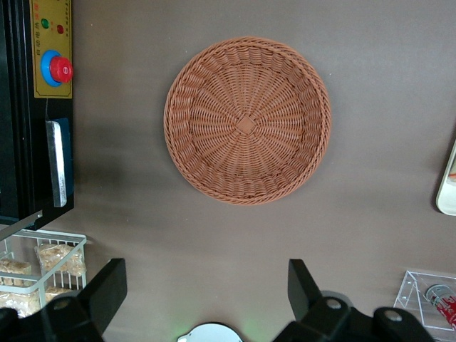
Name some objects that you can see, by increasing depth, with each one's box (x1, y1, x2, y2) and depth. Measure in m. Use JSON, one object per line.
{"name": "black toaster oven", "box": [0, 0, 73, 229], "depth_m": 0.458}
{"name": "round wicker basket", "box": [164, 37, 331, 204], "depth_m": 0.519}
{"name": "bread in plastic bag", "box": [0, 290, 41, 318], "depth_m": 0.527}
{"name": "bread in plastic bag", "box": [35, 244, 86, 276], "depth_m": 0.613}
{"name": "bread in plastic bag", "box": [45, 286, 73, 303], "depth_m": 0.644}
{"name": "white wire basket", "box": [0, 229, 87, 309], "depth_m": 0.652}

